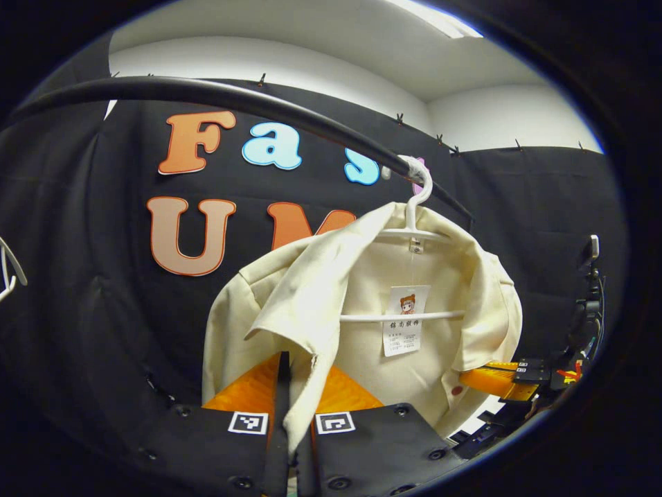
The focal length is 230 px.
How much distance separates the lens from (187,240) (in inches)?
27.37

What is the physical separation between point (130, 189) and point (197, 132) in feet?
1.257

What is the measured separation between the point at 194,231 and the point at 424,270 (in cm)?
76.9

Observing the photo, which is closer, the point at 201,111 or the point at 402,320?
the point at 402,320

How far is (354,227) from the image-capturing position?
0.633ft

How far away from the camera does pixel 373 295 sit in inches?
9.15

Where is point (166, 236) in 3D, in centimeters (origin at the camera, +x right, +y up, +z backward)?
(-61.0, 5.5, -66.3)

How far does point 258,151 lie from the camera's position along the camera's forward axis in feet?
2.560

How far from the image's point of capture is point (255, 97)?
3.87 inches

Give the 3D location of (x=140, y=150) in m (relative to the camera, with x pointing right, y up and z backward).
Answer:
(-0.748, 0.472, -0.564)

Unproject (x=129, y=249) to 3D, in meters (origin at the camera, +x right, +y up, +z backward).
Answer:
(-0.818, -0.002, -0.629)

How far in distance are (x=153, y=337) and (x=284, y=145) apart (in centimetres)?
116.4

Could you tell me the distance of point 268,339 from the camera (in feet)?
0.611

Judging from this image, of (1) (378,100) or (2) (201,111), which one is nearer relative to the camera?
(2) (201,111)

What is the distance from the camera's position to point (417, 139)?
1.170 m

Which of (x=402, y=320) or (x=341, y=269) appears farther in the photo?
(x=402, y=320)

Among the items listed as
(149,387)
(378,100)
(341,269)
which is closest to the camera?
(341,269)

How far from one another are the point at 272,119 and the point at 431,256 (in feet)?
0.740

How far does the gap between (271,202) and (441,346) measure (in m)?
0.765

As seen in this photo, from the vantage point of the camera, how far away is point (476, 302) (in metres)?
0.208

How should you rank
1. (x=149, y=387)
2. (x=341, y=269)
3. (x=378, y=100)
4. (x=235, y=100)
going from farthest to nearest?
(x=378, y=100) > (x=149, y=387) > (x=341, y=269) > (x=235, y=100)

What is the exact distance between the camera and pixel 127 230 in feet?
2.009

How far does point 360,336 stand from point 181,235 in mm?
763
